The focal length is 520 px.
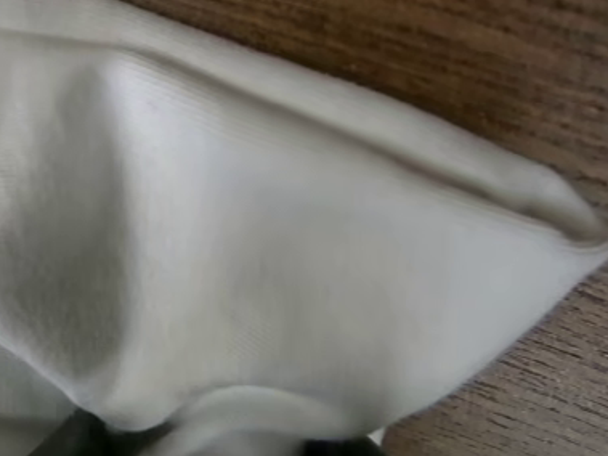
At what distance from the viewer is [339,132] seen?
0.07 m

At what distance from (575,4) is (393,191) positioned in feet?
0.10

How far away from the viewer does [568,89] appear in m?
0.07

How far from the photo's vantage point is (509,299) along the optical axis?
79 mm

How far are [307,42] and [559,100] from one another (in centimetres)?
3.4

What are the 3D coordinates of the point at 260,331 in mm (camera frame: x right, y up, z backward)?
(-6, -15, -76)

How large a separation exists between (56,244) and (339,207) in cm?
4.1

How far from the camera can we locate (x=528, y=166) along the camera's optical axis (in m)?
0.08

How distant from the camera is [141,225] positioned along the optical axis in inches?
2.92

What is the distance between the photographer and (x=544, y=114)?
7.6 cm

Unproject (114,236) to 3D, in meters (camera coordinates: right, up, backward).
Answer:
(-0.028, -0.001, -0.074)

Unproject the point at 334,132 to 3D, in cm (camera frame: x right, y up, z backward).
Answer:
(0.4, 1.3, -7.3)

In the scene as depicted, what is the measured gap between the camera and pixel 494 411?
98 mm

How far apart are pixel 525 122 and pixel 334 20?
0.097 feet

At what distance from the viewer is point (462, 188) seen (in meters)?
0.07

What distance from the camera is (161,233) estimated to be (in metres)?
0.07

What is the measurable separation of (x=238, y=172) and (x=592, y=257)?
0.165 feet
